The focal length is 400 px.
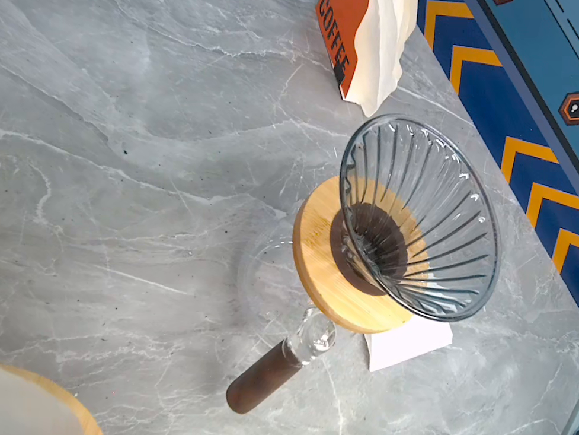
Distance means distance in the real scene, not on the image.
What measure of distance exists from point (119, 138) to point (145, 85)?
56 mm

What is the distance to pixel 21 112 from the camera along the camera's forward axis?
32.9cm

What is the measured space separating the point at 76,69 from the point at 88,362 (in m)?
0.21

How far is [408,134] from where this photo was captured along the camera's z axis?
0.747 feet

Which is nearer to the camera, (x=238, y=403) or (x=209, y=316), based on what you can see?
(x=238, y=403)

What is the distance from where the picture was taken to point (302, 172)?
0.41 m

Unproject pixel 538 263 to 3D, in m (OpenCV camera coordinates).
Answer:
(0.364, 0.062, 0.525)

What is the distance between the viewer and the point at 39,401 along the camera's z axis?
0.405ft

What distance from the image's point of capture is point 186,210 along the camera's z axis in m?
0.35

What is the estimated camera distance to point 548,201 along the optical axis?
0.59 meters

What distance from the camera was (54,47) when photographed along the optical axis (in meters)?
0.36

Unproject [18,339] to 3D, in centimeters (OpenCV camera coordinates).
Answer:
(-16.3, 7.2, 27.3)

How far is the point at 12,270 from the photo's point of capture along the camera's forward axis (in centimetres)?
28.7

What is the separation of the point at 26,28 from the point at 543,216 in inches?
26.54

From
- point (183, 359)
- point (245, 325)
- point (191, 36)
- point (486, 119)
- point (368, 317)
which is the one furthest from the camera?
point (486, 119)

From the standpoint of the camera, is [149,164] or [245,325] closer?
[245,325]

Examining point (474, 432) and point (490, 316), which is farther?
point (490, 316)

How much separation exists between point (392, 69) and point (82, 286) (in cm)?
34.9

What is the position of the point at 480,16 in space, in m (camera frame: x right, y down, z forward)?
(0.297, -0.288, 0.598)

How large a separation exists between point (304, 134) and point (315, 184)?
0.177 ft

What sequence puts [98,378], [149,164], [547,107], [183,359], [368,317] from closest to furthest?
[368,317]
[98,378]
[183,359]
[149,164]
[547,107]

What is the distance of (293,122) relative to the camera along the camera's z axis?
43.3cm

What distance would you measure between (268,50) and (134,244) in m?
0.25
